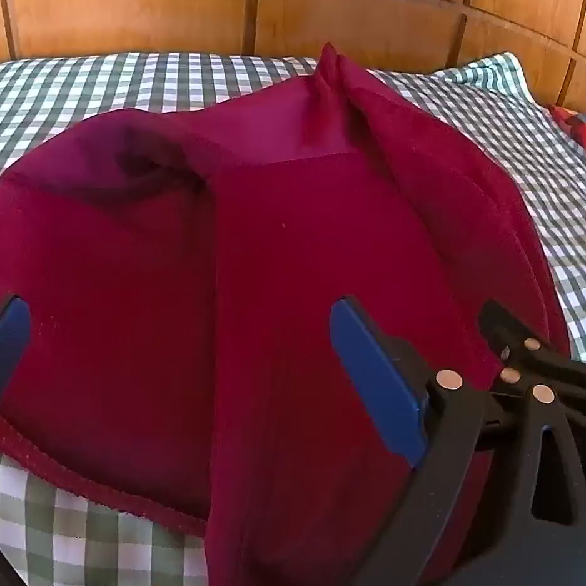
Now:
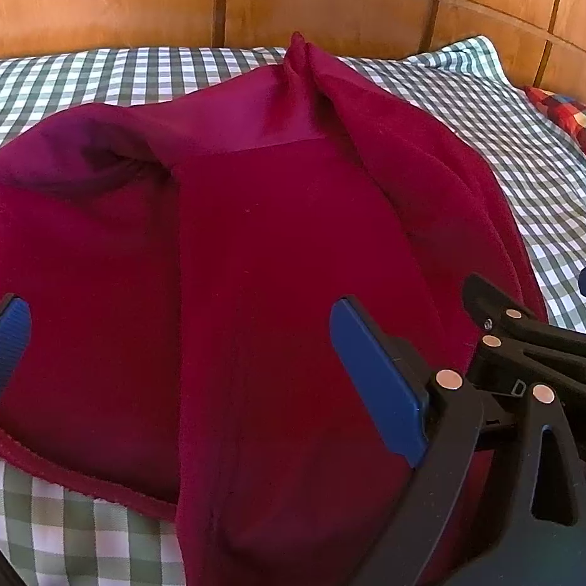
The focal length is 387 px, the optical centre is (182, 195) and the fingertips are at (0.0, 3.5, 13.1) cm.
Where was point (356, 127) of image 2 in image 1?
[388, 143]
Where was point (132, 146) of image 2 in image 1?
[168, 155]
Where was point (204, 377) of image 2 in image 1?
[238, 393]
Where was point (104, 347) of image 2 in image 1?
[135, 359]
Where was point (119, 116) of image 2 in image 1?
[155, 123]
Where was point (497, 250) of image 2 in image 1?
[525, 272]
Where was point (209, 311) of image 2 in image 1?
[243, 326]
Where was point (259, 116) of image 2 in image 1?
[293, 127]
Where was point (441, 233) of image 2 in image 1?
[470, 254]
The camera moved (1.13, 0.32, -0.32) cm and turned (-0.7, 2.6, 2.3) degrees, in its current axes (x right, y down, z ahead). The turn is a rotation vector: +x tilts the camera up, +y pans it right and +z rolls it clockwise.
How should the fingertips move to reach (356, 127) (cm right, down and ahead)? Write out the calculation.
In image 1: (388, 143)
Lens distortion: too large to triangulate
Depth by eye ≈ 30.2 cm
Right of the camera ≈ 14.9 cm
Down from the camera ≈ -5.7 cm
Offset = (right, down, depth) − fingertips = (14.9, -5.7, 30.2) − (0.0, 3.5, 13.1) = (14.9, -9.2, 17.1) cm
Between the fingers? no
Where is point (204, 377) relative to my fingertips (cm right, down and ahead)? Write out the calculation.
In image 1: (238, 393)
Lens distortion: too large to triangulate
Depth by eye ≈ 16.2 cm
Right of the camera ≈ 1.0 cm
Down from the camera ≈ 8.3 cm
Offset = (right, down, depth) − fingertips = (1.0, 8.3, 16.2) − (0.0, 3.5, 13.1) = (1.0, 4.8, 3.1) cm
Between the fingers? no
